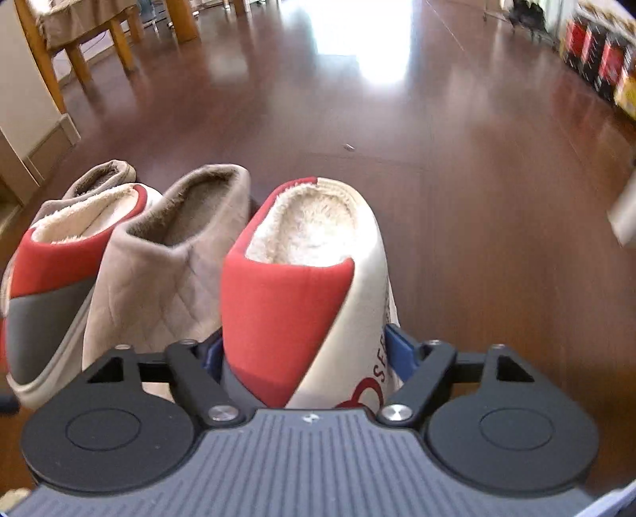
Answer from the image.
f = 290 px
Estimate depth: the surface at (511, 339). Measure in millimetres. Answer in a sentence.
In this image, the depth of the surface at (511, 339) is roughly 159 millimetres.
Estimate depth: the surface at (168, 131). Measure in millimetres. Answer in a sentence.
In this image, the depth of the surface at (168, 131) is roughly 356 millimetres.
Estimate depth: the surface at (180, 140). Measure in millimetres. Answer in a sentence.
In this image, the depth of the surface at (180, 140) is roughly 330 millimetres.
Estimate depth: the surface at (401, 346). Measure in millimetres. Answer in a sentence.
In this image, the depth of the surface at (401, 346) is roughly 100 millimetres.
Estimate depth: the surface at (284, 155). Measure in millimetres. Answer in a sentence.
In this image, the depth of the surface at (284, 155) is roughly 277 millimetres.
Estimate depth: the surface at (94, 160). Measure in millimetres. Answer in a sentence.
In this image, the depth of the surface at (94, 160) is roughly 367 millimetres.
